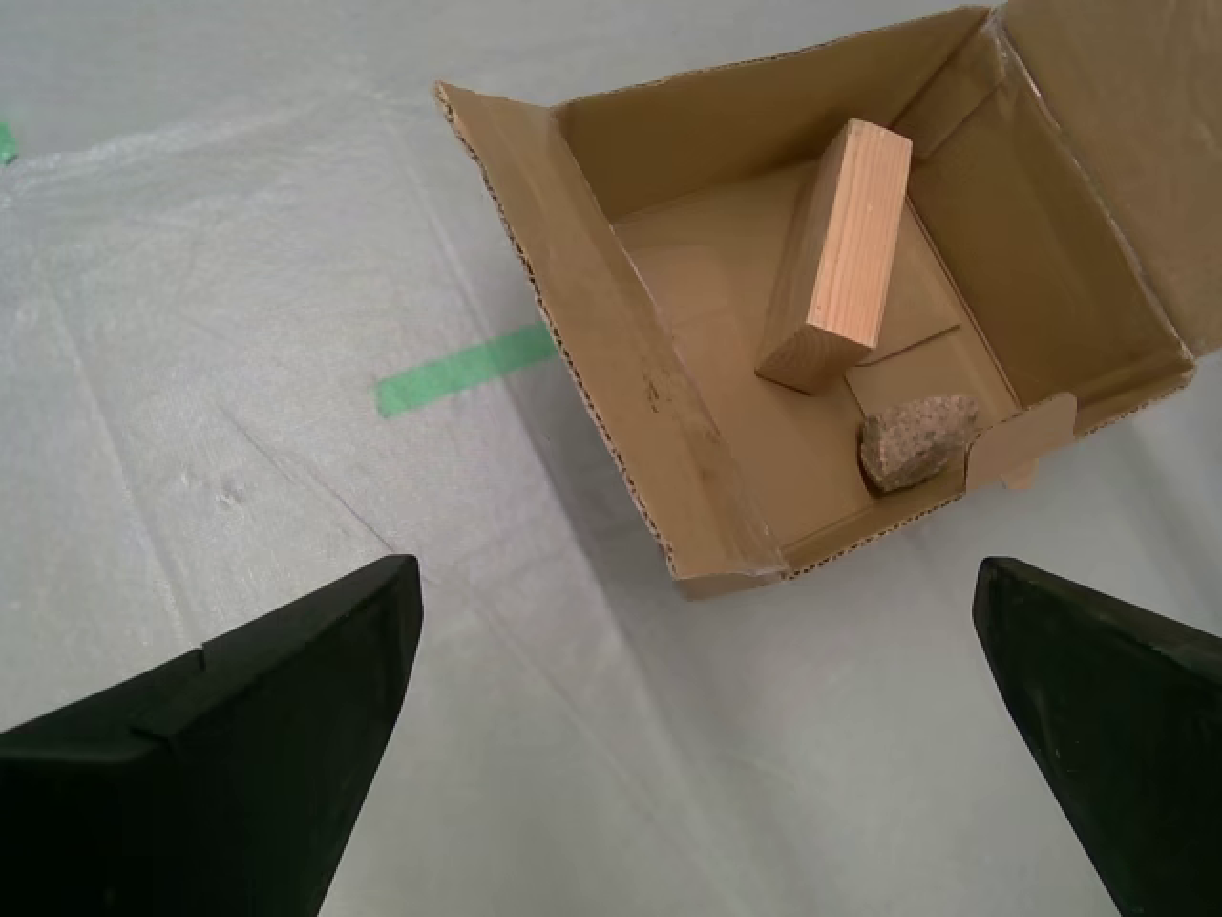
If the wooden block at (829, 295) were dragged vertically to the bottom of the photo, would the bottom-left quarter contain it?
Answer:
no
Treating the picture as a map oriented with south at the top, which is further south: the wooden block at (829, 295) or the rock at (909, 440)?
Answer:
the wooden block
